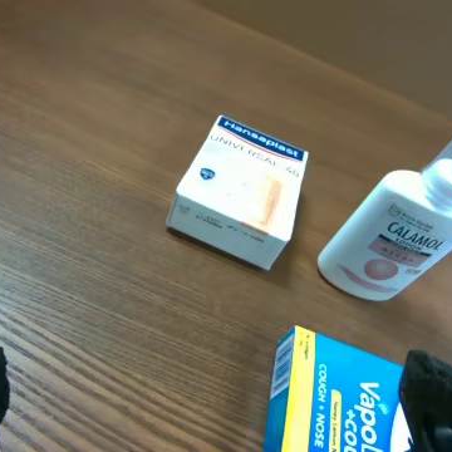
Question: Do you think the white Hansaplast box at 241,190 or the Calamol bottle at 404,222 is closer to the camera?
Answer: the Calamol bottle

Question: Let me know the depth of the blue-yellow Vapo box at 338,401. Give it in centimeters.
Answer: 20.7 centimeters

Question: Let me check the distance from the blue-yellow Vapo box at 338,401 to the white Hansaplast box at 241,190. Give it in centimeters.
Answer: 14.1 centimeters

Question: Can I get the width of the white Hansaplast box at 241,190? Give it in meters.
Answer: 0.079 meters

